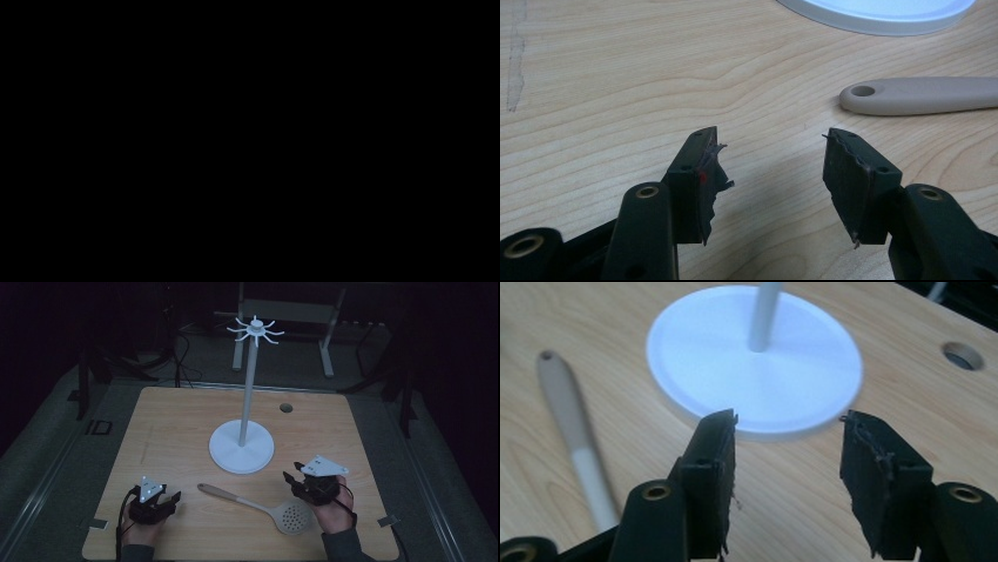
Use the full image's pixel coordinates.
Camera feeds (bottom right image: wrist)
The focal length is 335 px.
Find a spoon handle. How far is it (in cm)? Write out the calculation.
Position in the image: (577, 439)
Edges: (566, 443), (592, 433)
Apparent size = sqrt((592 - 566)^2 + (443 - 433)^2) = 28 px
Physical size: about 2.0 cm
Distance = focal length * physical size / apparent size = 335 * 2.0 / 28 = 23.9 cm
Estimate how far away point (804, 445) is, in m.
0.280
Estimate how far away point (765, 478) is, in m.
0.257
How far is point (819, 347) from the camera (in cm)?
33.9
